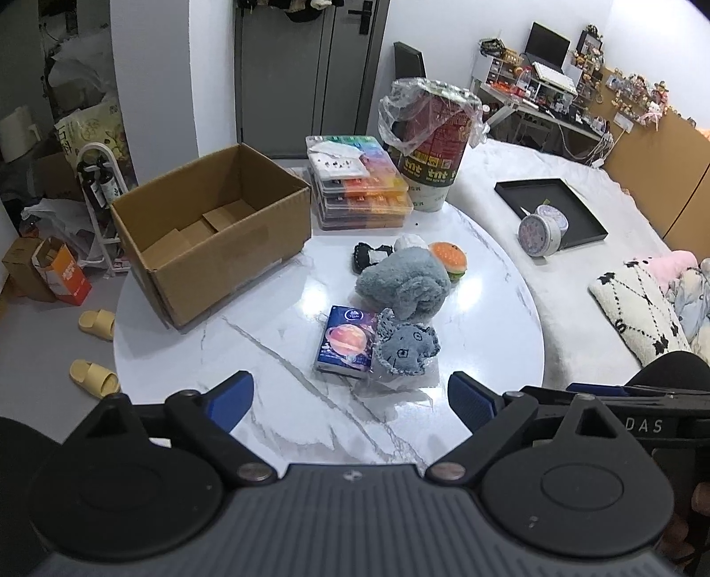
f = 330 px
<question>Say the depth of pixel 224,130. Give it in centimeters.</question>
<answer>134.5</answer>
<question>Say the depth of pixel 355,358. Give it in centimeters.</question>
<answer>31.6</answer>
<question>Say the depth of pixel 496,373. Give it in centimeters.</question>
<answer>35.1</answer>
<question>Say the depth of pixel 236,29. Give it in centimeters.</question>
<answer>122.3</answer>
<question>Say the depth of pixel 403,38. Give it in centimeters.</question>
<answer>140.7</answer>
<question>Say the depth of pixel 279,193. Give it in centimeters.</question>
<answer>40.7</answer>
